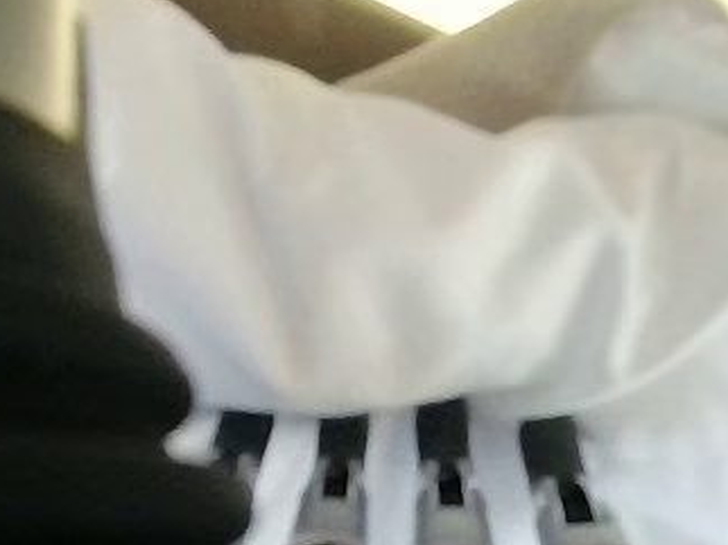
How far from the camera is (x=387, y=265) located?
134 mm

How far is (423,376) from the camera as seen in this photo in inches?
5.24

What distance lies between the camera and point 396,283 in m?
0.134

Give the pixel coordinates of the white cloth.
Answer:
(634, 256)

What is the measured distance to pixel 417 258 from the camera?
135mm

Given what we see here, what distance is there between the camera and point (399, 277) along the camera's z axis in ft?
0.440

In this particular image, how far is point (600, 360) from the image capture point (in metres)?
0.141
